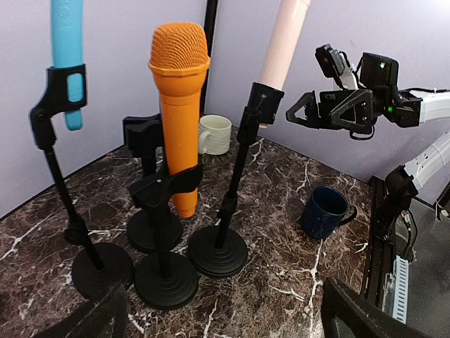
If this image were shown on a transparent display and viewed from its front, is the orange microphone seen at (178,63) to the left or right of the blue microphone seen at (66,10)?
right

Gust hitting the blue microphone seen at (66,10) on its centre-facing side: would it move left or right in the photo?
left

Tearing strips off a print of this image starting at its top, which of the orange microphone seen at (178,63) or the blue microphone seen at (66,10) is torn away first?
the blue microphone

